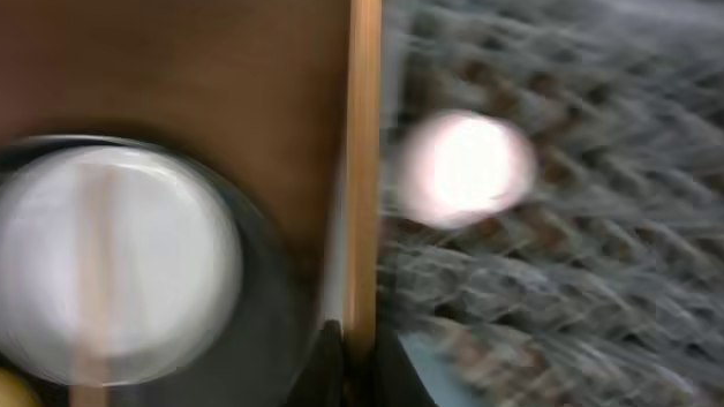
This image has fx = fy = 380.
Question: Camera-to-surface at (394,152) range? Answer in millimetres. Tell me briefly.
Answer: Around 314 mm.

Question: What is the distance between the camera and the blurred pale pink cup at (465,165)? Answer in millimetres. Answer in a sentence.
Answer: That's 313 mm.

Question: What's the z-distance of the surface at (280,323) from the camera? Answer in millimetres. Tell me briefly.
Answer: Maybe 310 mm.

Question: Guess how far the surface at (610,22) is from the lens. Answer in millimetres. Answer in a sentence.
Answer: The surface at (610,22) sits about 301 mm away.

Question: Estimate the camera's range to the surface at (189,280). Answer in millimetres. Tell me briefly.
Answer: Close to 309 mm.

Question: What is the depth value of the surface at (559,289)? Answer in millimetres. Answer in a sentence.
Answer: It's roughly 307 mm from the lens.

